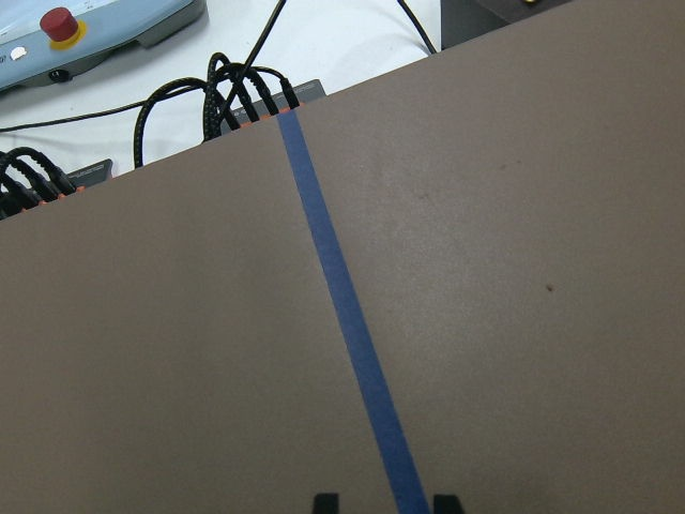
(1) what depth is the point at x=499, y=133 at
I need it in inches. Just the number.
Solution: 9.1
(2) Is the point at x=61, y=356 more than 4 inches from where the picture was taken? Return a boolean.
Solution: true
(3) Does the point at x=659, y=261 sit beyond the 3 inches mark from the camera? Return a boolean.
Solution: true
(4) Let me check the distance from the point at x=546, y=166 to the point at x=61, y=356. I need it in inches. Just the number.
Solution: 9.1
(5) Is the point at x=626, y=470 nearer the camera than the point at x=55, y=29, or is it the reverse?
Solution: point at x=626, y=470
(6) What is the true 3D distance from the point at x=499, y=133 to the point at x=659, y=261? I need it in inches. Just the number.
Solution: 3.5
